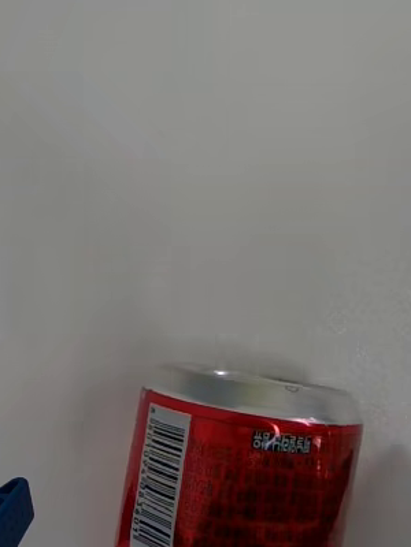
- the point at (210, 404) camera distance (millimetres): 106
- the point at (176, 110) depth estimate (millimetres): 168
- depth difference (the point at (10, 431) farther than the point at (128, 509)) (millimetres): 40
